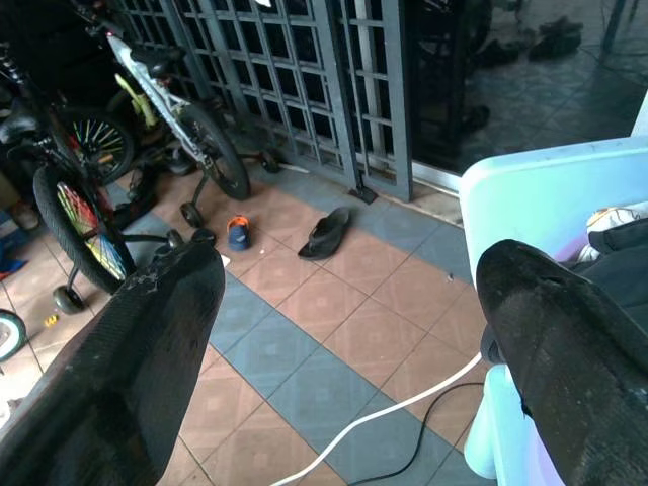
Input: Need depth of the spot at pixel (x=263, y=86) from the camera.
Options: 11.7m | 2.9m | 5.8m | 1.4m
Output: 1.4m
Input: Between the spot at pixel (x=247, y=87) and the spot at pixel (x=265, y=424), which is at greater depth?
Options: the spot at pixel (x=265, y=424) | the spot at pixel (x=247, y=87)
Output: the spot at pixel (x=247, y=87)
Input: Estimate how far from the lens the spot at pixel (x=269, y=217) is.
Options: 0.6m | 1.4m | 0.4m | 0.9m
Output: 1.4m
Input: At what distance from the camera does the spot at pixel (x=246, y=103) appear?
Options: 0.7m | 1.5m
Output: 1.5m
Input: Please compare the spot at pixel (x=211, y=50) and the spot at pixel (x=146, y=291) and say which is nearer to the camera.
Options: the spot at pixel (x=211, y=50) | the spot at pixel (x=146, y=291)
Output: the spot at pixel (x=146, y=291)
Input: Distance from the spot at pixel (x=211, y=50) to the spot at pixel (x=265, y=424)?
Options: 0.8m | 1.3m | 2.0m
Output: 1.3m
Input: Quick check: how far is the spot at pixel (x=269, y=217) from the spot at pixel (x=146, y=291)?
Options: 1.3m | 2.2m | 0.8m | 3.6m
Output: 1.3m
